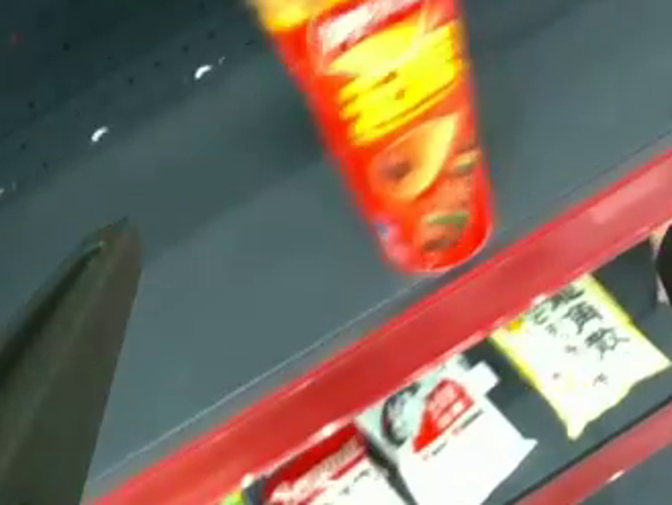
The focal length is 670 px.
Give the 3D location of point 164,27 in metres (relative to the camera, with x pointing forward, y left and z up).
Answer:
(0.530, 0.132, 0.173)

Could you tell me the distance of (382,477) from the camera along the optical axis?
0.728m

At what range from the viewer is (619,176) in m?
0.370

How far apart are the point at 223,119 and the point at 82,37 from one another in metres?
0.117

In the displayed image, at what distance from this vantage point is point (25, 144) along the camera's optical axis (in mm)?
543

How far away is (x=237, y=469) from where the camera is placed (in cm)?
37.0

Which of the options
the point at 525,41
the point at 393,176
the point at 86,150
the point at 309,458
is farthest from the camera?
the point at 309,458

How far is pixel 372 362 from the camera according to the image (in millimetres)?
368

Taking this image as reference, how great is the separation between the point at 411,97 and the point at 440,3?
38 millimetres

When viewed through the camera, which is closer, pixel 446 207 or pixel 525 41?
pixel 446 207

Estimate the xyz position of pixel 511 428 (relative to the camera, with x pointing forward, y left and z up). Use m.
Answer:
(0.707, -0.187, -0.188)

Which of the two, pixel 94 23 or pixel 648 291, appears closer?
pixel 94 23

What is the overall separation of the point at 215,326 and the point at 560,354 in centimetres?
45.9

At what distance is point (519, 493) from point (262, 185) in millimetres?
444

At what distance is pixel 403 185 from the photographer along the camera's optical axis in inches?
12.45

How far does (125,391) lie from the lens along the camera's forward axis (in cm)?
39.8

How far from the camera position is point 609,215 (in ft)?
1.225

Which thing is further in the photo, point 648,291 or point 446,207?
point 648,291

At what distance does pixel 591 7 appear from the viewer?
460 millimetres

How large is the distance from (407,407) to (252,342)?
0.386 metres

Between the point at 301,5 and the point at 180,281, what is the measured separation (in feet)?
0.782

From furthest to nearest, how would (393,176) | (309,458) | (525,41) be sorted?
(309,458) → (525,41) → (393,176)

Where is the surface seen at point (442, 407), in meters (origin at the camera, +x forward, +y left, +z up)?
(0.722, -0.115, -0.170)
